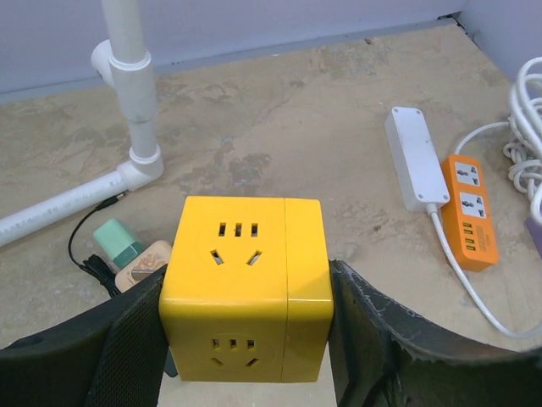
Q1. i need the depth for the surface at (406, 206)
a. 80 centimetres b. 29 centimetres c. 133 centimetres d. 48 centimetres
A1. d

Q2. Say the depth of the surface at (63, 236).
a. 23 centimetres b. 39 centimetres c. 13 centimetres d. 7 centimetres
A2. b

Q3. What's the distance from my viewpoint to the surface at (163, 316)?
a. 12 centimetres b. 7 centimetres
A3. a

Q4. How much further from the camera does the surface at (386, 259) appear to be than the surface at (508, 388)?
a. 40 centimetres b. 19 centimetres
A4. a

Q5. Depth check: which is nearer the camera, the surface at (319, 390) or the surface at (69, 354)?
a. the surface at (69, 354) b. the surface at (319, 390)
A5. a

